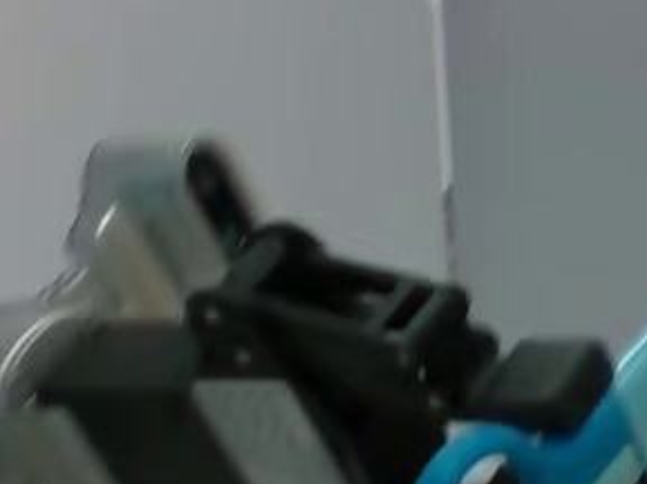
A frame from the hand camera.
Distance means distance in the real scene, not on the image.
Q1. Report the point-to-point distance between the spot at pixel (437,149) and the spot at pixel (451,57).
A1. 6.6 cm.

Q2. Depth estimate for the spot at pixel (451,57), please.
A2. 95.4 cm.

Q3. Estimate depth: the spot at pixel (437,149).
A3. 96.9 cm.

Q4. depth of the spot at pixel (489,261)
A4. 93.0 cm.

